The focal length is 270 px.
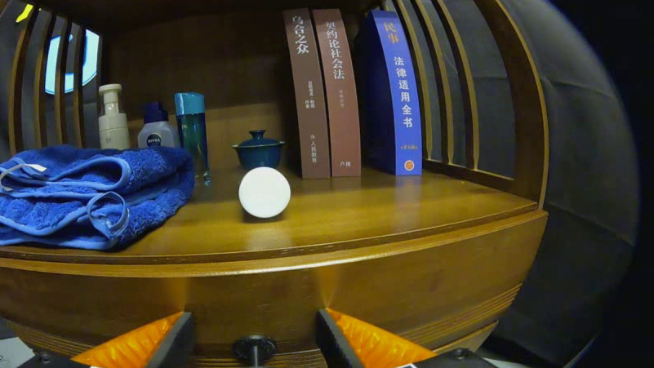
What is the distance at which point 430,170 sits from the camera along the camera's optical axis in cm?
37.9

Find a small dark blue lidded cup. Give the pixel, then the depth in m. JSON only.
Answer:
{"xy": [258, 149], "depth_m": 0.348}

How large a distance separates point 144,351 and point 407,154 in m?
0.349

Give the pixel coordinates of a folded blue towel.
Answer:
[86,196]

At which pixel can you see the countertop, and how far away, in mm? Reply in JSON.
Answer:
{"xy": [380, 215], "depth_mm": 193}

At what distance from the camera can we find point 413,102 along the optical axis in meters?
0.329

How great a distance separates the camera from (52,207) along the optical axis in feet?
0.353

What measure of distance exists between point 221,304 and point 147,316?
0.046 meters

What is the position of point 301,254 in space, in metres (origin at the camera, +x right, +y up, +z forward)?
(-0.012, -0.043, 0.138)

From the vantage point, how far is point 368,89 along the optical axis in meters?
0.399

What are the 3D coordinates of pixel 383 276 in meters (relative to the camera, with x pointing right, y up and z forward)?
(0.033, -0.056, 0.137)

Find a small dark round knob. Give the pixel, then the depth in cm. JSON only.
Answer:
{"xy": [255, 351], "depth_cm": 11.1}

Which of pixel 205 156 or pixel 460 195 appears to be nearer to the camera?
pixel 460 195

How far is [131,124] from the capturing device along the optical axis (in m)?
0.397

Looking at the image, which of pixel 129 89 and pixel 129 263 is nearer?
pixel 129 263

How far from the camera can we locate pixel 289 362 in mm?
129

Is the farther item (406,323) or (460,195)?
(460,195)

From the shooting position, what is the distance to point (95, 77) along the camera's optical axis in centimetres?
32.3

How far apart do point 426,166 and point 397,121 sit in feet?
0.329

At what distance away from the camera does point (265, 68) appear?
44.6cm

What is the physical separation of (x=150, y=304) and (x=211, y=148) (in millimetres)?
398
